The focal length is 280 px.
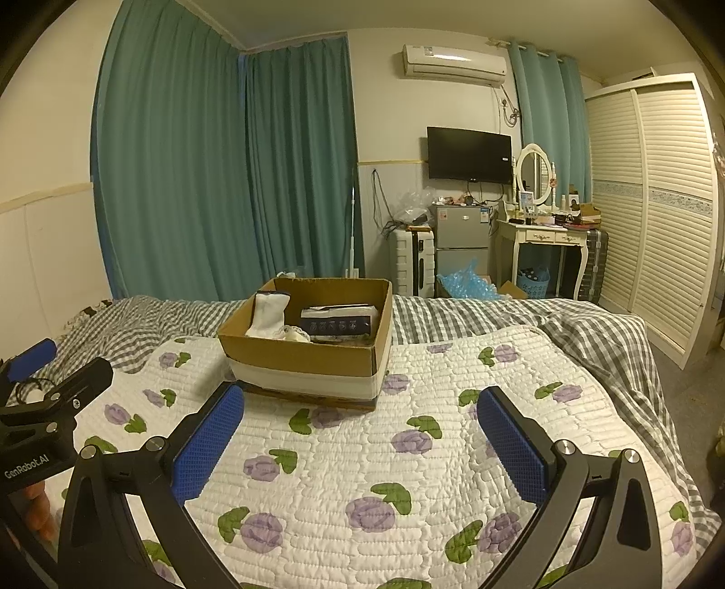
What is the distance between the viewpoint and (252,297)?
0.43m

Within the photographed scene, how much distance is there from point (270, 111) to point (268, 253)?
125.6 centimetres

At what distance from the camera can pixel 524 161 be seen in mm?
1809

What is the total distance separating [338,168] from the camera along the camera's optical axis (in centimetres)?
207.2

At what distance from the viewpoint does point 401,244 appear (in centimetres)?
179.8

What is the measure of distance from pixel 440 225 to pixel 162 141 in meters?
1.75

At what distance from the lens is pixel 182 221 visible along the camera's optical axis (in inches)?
49.66

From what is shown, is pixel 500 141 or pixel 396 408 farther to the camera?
pixel 500 141

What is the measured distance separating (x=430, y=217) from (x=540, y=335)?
152.9 cm

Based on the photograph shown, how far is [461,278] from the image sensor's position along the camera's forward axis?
160.3cm

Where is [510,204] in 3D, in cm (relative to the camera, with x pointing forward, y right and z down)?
(189.7, 117.6, -79.3)

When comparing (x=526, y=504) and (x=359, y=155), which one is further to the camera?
(x=359, y=155)

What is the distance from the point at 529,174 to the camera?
1.84 m

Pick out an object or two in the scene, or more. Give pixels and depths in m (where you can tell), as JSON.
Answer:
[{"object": "small fridge", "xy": [462, 240], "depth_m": 1.801}, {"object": "wardrobe", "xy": [657, 204]}, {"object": "dressing table", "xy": [540, 236], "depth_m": 1.689}]

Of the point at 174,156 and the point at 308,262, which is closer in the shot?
the point at 174,156

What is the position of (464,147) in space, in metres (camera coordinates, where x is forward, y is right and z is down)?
(1.812, 0.784, -1.206)

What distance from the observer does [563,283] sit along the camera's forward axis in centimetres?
203.6

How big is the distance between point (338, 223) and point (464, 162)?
112.9 cm
